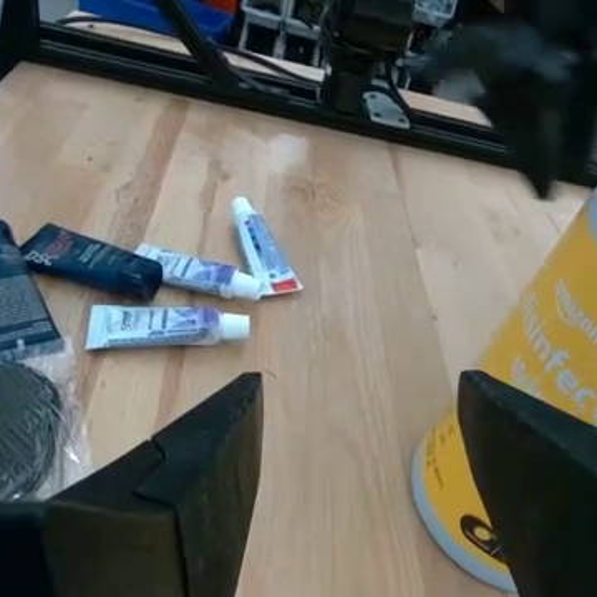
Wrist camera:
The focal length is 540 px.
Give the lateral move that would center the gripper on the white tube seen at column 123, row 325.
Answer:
Left by 12.7 cm.
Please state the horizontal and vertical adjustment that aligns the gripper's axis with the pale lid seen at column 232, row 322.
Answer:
Left by 6.0 cm and down by 8.2 cm.
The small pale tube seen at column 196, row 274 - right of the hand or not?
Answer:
No.
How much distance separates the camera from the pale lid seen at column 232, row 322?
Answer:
35.2 cm.
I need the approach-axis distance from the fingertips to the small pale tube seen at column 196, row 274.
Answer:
26.6 cm.
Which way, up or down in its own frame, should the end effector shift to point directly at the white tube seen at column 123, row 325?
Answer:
Down.
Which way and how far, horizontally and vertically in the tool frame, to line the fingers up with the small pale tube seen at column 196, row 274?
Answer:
Left by 9.0 cm and down by 6.1 cm.
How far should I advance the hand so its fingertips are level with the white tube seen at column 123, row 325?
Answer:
21.4 cm.
